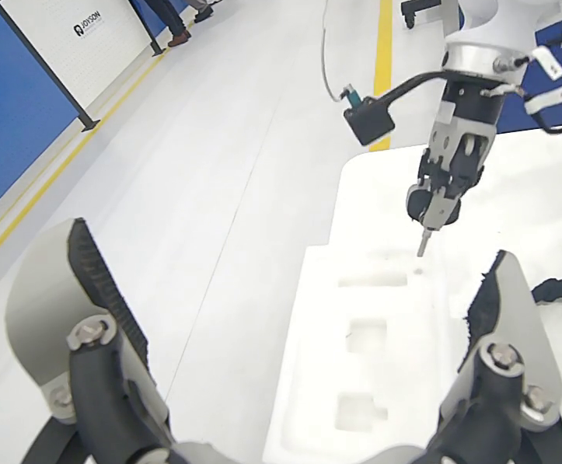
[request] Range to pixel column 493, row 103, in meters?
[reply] 0.32 m.
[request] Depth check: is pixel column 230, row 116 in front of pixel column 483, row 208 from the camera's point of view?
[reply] No.
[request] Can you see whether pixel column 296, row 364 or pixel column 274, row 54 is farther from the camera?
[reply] Pixel column 274, row 54.
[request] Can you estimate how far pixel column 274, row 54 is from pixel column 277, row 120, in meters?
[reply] 1.00 m.
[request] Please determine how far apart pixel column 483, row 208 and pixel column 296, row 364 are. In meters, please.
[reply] 0.37 m.
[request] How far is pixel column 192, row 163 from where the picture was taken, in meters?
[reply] 2.22 m.
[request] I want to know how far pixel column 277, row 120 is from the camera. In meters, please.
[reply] 2.22 m.
